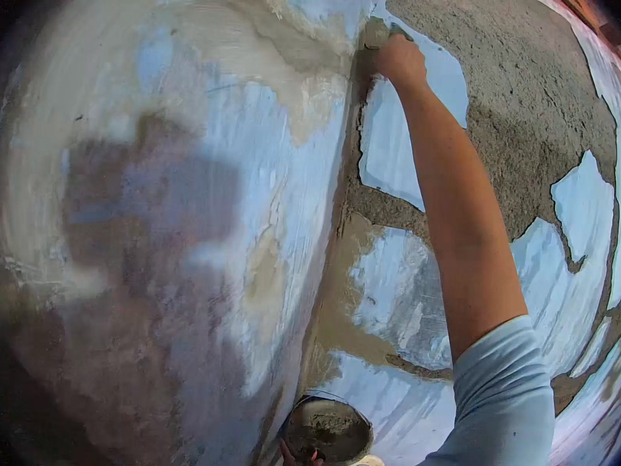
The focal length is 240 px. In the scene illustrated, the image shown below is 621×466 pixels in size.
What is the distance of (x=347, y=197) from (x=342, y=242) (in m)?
0.099

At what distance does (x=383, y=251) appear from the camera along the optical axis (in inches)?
19.62

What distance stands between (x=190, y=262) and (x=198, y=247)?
10mm

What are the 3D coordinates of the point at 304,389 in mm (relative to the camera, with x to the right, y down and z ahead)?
(-21, 498, 645)

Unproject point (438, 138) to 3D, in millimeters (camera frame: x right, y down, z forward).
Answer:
(141, -107, 223)

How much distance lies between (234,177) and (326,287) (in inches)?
17.36

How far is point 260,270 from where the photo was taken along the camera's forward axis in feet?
0.720

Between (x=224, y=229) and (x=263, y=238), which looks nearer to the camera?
(x=224, y=229)

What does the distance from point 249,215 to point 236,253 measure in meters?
0.031

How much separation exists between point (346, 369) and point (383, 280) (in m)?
0.286

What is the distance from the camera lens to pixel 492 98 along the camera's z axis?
35.9 cm

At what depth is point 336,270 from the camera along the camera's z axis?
53.6 cm

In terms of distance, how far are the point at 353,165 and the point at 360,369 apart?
20.59 inches

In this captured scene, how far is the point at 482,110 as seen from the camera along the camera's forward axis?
1.218 ft

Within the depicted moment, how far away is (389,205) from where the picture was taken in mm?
483

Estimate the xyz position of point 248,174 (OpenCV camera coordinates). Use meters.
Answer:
(-0.045, -0.042, 0.166)

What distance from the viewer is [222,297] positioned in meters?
0.167

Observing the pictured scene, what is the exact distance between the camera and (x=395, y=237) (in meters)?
0.486

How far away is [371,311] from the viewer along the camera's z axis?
52.7 centimetres
